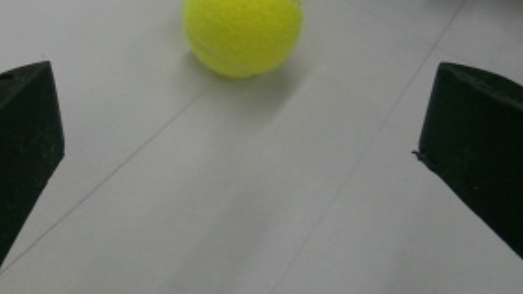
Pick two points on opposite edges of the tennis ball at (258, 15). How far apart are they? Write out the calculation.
Real span ≈ 6.2 cm
Opposite edges: (183, 15), (302, 15)
Span in pixels = 302 - 183 = 119 px
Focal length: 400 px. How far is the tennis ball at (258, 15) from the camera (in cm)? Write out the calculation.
Distance from the camera = focal length × real span / span in pixels = 400 × 6.2 / 119 = 20.8 cm
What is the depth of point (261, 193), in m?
0.196
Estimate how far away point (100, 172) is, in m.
0.193
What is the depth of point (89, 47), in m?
0.245
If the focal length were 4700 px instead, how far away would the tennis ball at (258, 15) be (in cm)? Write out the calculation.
Distance from the camera = focal length × real span / span in pixels = 4700 × 6.2 / 119 = 244.9 cm
